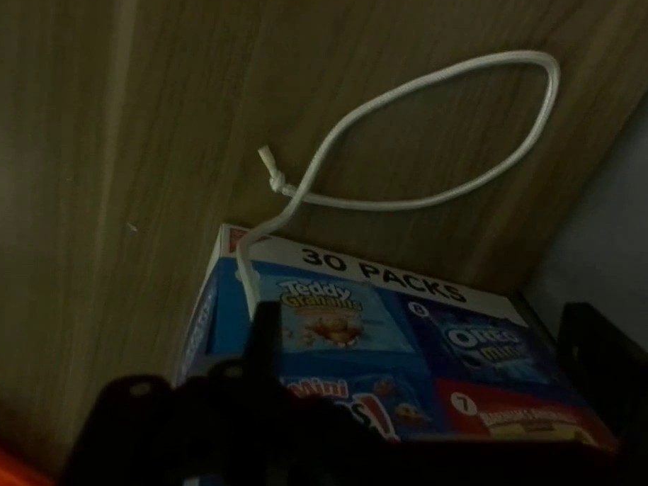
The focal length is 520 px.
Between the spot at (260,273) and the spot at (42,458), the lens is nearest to the spot at (260,273).
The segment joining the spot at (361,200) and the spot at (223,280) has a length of 4.6 in.
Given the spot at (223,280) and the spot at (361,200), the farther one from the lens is the spot at (361,200).
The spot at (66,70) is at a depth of 11.6 in.
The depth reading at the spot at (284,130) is 12.9 in.
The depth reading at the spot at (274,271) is 13.0 in.
